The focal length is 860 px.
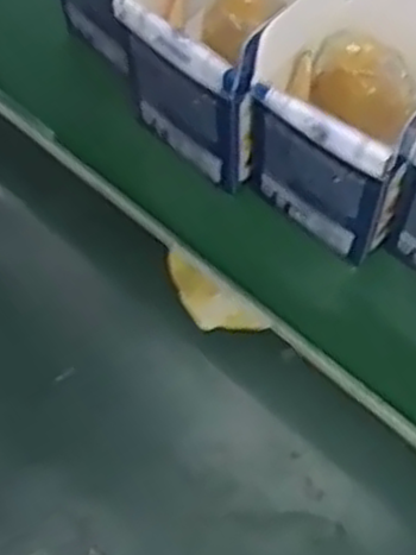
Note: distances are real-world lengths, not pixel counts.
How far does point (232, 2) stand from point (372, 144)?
0.112 meters

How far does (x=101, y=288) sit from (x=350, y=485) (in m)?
0.181

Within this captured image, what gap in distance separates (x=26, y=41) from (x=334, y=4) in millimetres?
298

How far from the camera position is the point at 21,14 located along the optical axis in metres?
0.648

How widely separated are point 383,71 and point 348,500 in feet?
0.701

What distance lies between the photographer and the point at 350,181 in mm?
420

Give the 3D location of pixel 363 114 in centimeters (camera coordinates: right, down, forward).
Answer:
(8.0, -8.4, 43.6)

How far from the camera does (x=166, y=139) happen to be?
509mm

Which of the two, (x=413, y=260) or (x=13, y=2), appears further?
(x=13, y=2)

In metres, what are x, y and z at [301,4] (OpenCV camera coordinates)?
(0.045, -0.131, 0.407)

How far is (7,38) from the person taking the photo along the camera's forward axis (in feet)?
2.136

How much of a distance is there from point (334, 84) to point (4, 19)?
0.320 metres

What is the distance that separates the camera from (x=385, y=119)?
0.434 meters

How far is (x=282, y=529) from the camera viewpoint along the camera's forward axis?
42.1 centimetres

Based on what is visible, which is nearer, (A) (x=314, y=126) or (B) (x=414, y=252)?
(A) (x=314, y=126)

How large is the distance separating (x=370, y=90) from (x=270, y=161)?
6.8 centimetres

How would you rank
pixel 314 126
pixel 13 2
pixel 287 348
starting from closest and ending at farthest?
1. pixel 314 126
2. pixel 287 348
3. pixel 13 2

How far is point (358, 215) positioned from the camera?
440 mm

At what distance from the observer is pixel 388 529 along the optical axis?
1.376ft

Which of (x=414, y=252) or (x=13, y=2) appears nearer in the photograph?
(x=414, y=252)

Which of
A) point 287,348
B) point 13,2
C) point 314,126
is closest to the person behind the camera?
point 314,126

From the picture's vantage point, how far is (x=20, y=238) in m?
0.522

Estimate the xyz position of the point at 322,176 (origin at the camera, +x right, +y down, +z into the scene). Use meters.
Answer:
(0.058, -0.051, 0.432)
